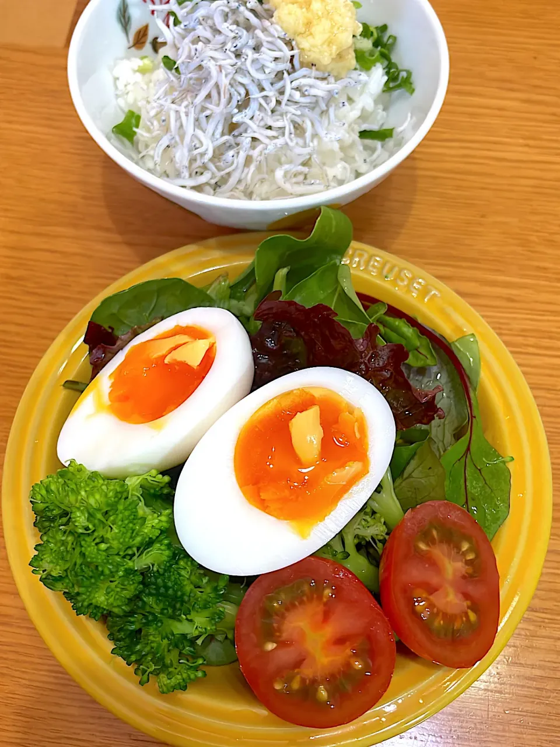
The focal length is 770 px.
Teleop here, how wide is the halved cherry tomato @ column 440, row 584 so I can set the jaws?
Just about 1.0 inches.
Please work out how wide the soft-boiled egg half @ column 283, row 471 is.
Around 1.5 inches across.
Report the depth value at the broccoli floret @ column 133, row 573.
Close to 6.5 inches.
Please estimate the real-world length of the broccoli floret @ column 133, row 573, taking its longest visible dimension.
I make the broccoli floret @ column 133, row 573 about 2.1 inches.
Tell me how long the soft-boiled egg half @ column 283, row 471 is, end to end.
2.3 inches.
